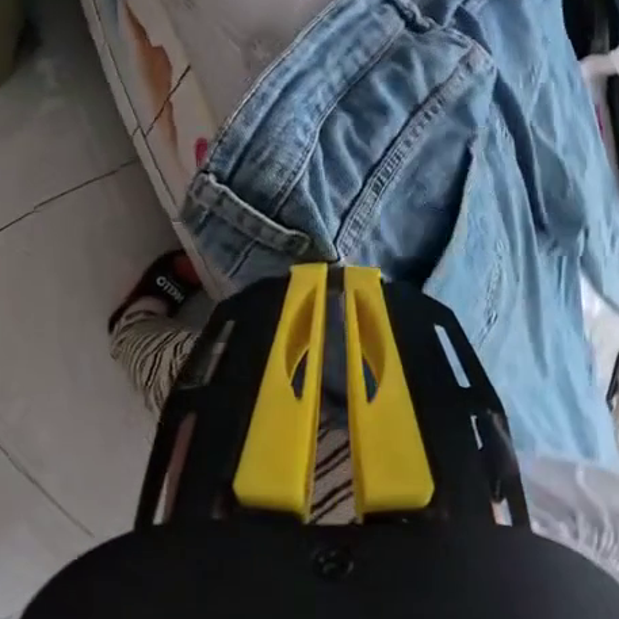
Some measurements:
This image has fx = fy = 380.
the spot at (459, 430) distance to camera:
72 millimeters
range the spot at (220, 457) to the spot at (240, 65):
222 millimeters
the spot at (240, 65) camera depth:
202 millimeters
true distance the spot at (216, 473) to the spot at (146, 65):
435 millimeters
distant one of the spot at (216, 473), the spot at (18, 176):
the spot at (18, 176)
